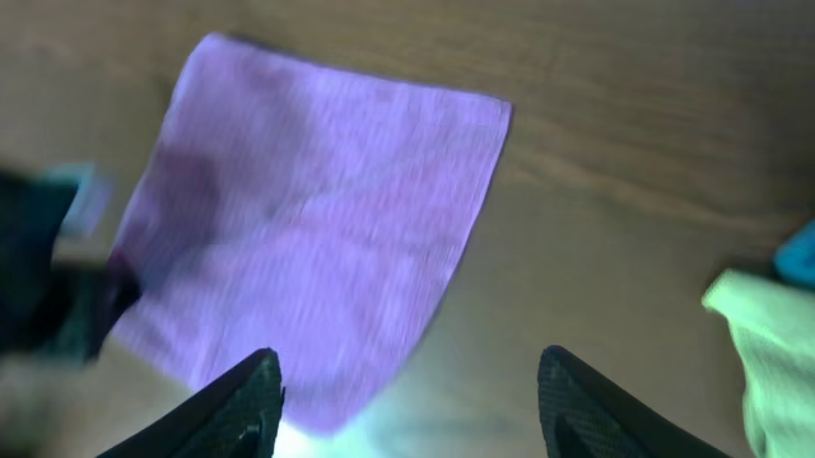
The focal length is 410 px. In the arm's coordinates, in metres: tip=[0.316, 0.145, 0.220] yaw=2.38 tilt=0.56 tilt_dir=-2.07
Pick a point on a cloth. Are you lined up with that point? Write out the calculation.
Cloth: pixel (303, 205)
Where the gripper would land: (452, 305)
Offset right in the image ≈ -0.123 m
Offset up in the image ≈ 0.081 m
Image right, in the arm's axes = (cos(yaw), sin(yaw)) = (cos(2.38), sin(2.38)) = (-0.724, 0.690)
Image up, in the arm's axes = (-sin(yaw), cos(yaw)) = (-0.690, -0.724)
Move = offset right × image right + offset up × image up = -0.123 × (-0.724, 0.690) + 0.081 × (-0.690, -0.724) = (0.033, -0.144) m
New position = tip + move = (0.316, 0.145) + (0.033, -0.144) = (0.349, 0.001) m
Length of the move = √(0.033² + (-0.144)²) = 0.148 m
Lined up (within 0.02 m)? 0.148 ≥ 0.02, so no
